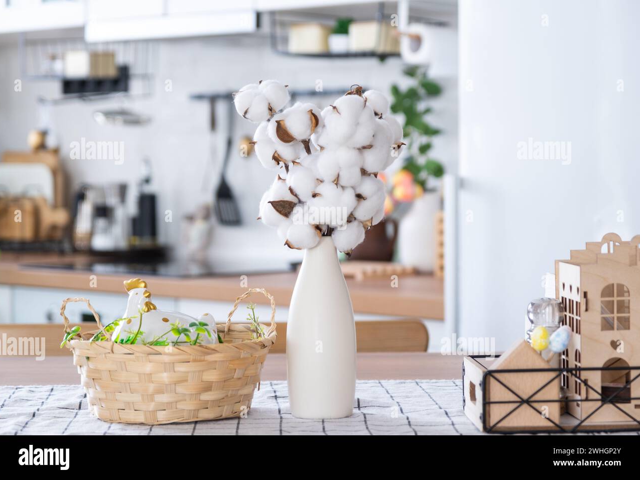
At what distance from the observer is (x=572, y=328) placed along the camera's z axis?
2.57 feet

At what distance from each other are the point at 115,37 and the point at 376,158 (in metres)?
1.77

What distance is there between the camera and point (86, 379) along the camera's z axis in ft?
2.57

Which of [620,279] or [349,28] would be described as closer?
[620,279]

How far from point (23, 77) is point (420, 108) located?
150 cm

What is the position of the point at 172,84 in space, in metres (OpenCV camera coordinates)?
(-0.58, -0.62, 3.08)

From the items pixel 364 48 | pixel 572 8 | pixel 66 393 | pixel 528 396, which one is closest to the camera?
pixel 528 396

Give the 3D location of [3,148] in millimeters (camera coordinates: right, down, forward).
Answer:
(-1401, -405, 3443)

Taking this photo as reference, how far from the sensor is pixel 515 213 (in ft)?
5.81

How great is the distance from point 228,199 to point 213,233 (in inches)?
6.9

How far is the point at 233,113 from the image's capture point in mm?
2967

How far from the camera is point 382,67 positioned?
2715 millimetres

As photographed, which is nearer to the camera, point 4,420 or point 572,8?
point 4,420

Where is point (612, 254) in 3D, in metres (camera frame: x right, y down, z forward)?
(0.29, 0.01, 0.77)

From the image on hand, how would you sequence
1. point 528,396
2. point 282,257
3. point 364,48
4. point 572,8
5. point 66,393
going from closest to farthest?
1. point 528,396
2. point 66,393
3. point 572,8
4. point 364,48
5. point 282,257

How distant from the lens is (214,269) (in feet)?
8.46

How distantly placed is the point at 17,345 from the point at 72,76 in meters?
1.74

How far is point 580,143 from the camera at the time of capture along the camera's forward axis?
5.62 ft

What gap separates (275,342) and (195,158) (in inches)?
68.6

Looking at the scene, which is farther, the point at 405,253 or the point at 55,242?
the point at 55,242

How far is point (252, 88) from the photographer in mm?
797

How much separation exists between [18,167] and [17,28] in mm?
817

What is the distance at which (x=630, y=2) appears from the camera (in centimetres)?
168
